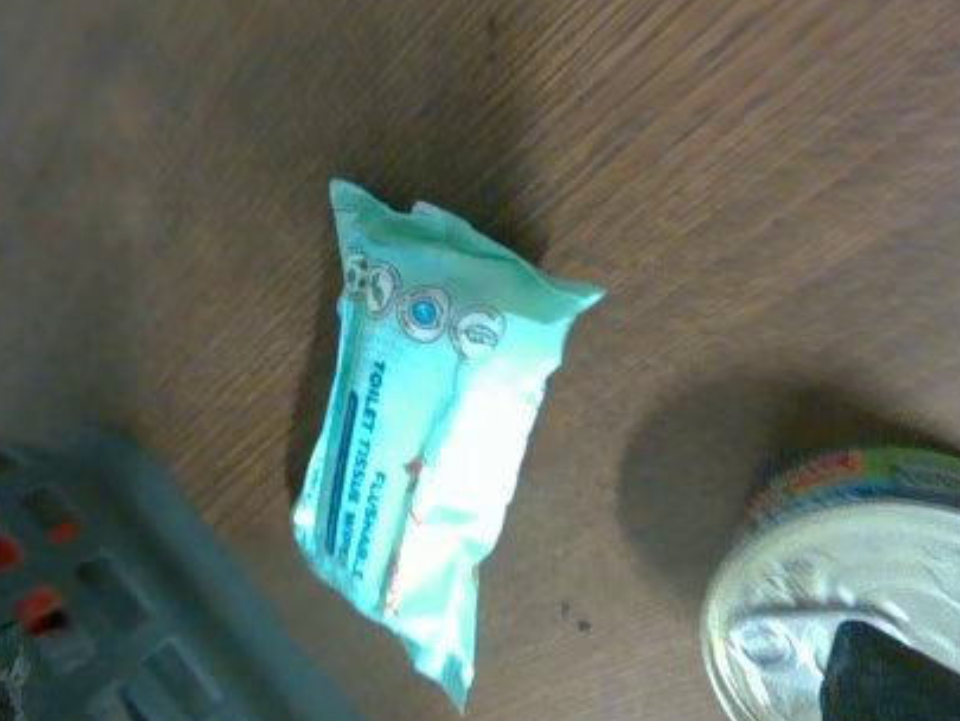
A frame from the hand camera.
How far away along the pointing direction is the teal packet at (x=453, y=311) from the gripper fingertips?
About 9.5 centimeters
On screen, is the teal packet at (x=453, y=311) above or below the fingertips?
Above
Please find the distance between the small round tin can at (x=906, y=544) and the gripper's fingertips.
About 10.5 centimeters
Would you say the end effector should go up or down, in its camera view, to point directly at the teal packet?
Up
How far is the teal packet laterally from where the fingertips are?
Right by 0.4 centimeters
